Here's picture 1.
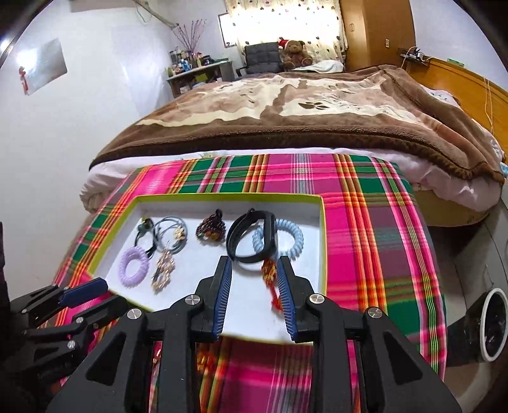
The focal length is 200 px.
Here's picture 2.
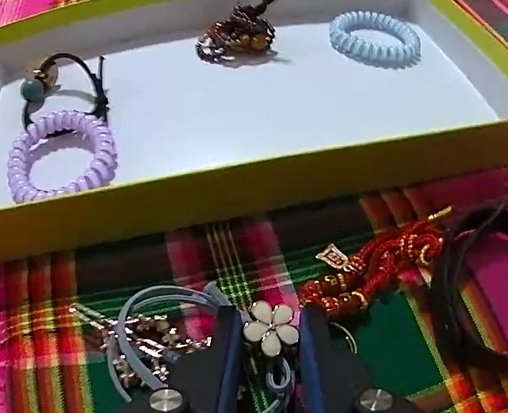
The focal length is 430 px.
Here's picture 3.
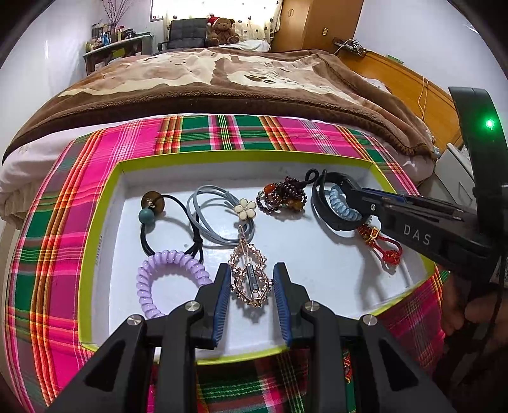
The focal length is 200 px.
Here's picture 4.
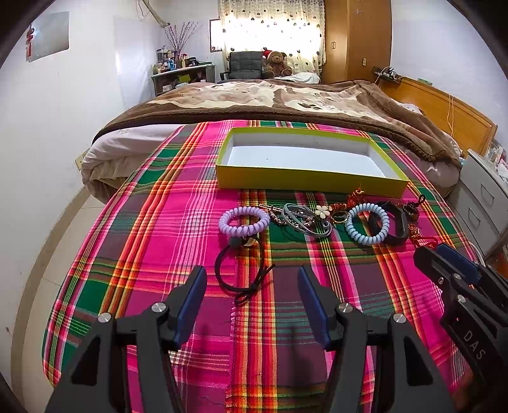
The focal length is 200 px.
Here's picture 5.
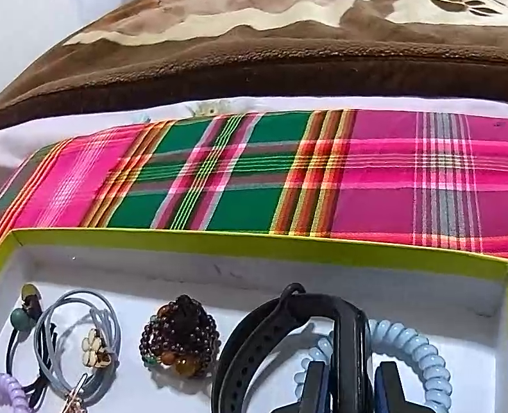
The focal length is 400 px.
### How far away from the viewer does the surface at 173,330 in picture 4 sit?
~65 millimeters

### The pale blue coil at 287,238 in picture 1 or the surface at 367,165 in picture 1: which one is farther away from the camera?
The surface at 367,165 in picture 1

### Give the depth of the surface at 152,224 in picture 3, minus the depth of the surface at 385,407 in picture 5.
58 millimeters

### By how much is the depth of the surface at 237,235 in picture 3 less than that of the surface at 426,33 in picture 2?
96 millimeters

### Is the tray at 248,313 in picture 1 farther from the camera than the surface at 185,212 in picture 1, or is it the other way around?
The surface at 185,212 in picture 1

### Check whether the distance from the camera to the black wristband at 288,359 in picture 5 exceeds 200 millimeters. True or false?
False

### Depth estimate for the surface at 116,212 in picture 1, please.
~314 millimeters

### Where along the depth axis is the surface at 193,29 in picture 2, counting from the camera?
~240 millimeters

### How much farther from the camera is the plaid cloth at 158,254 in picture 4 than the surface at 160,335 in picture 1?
115 millimeters

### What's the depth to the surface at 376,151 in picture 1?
~367 millimeters

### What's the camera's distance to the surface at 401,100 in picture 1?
~732 millimeters

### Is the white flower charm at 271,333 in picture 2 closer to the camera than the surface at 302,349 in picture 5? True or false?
True

